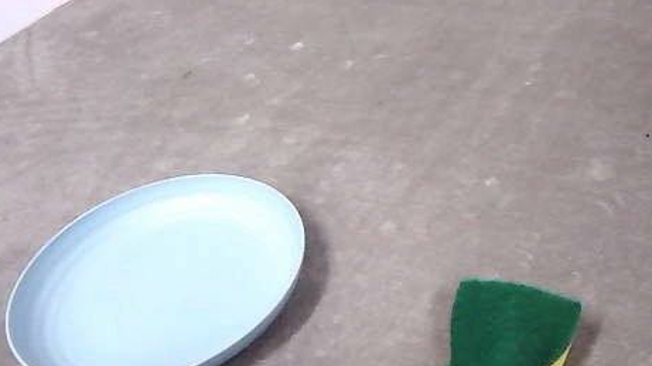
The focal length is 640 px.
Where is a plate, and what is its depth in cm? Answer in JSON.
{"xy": [173, 273], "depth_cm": 45.3}
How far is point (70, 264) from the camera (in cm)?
46.9
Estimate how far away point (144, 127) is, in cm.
62.1
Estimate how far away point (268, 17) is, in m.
0.763
